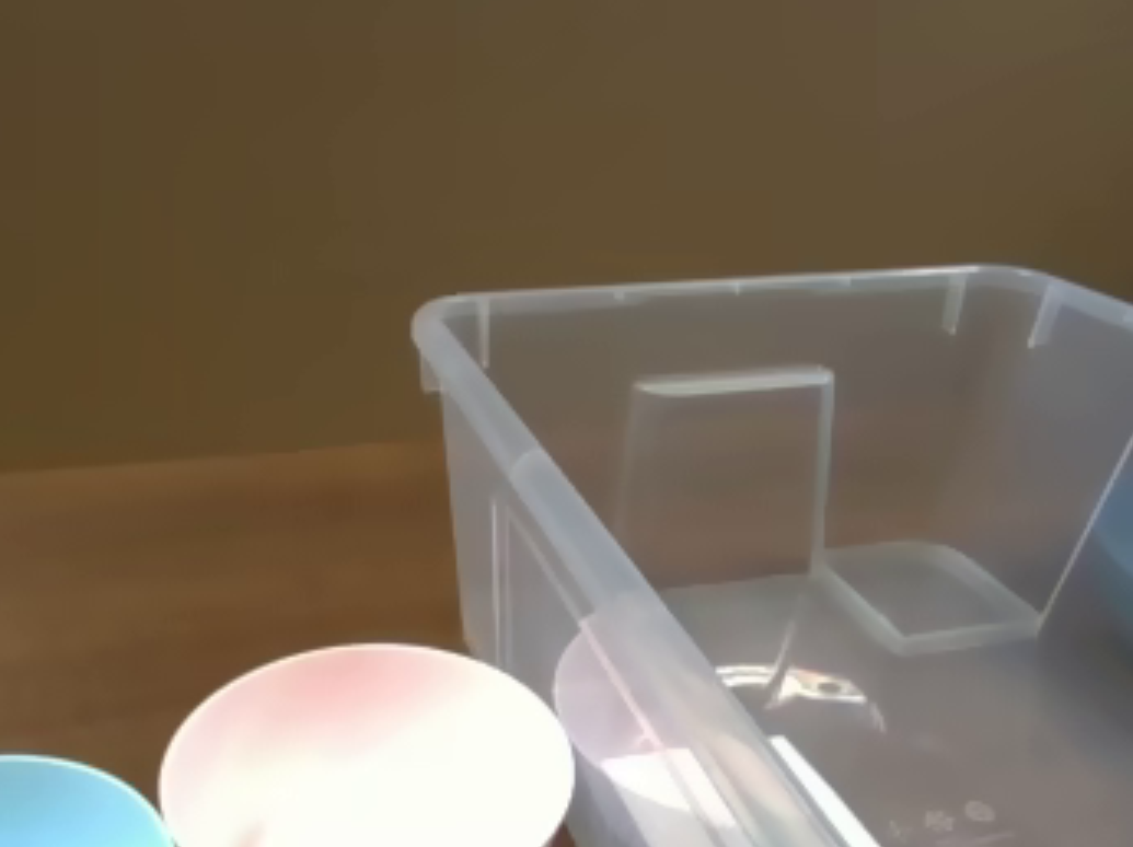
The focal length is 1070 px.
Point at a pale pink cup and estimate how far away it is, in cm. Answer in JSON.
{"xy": [366, 782], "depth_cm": 35.8}
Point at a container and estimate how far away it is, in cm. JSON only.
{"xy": [986, 589], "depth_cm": 48.2}
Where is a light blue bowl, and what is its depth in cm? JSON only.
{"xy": [14, 835], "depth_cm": 31.3}
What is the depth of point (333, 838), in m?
0.342
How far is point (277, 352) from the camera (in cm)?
58.4
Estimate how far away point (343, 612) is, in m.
0.467
